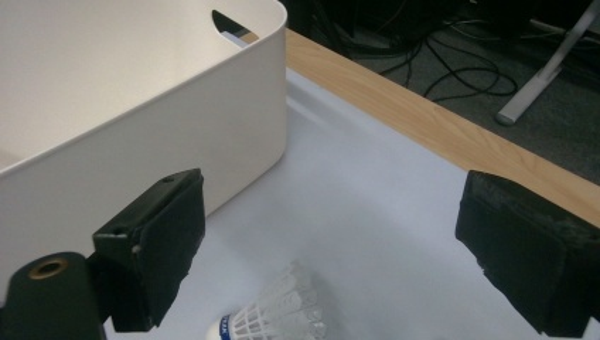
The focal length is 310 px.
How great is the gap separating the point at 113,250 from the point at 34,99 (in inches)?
12.04

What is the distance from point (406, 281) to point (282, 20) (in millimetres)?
218

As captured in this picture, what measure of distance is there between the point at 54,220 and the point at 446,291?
26.9 cm

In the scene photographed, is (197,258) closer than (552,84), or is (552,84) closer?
(197,258)

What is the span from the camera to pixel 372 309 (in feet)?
0.772

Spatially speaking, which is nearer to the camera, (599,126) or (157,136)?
(157,136)

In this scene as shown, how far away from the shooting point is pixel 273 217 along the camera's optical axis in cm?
28.2

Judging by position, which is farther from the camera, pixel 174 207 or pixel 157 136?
pixel 157 136

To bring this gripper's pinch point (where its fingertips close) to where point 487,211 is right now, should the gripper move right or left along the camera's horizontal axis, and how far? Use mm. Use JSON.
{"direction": "right", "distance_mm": 40}

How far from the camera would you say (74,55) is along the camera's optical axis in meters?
0.279

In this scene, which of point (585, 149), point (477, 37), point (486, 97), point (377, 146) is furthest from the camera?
point (477, 37)

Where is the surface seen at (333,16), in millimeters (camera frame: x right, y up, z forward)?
(154, 692, 1387)

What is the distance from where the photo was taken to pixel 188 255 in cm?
8.3

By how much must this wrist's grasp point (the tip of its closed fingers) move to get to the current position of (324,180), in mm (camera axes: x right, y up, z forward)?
(16, -5, 194)

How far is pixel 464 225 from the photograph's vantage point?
0.292ft

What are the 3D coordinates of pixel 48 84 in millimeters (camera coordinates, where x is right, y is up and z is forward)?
(-228, 77, 277)

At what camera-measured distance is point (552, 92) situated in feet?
4.373

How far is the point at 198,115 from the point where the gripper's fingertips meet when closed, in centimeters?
11.2

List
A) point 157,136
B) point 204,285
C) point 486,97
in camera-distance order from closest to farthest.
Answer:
point 157,136, point 204,285, point 486,97

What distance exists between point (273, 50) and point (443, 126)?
0.859 feet

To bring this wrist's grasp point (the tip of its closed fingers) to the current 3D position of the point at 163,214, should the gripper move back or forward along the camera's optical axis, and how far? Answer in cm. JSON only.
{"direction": "back", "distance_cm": 4.2}

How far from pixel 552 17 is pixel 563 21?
0.176 ft

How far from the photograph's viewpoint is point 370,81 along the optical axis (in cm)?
43.3

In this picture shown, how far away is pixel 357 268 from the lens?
0.254 meters

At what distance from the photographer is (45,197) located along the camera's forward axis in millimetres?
151

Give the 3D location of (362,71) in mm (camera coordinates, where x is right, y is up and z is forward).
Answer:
(93, 142, 447)

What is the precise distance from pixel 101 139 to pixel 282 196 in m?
0.171
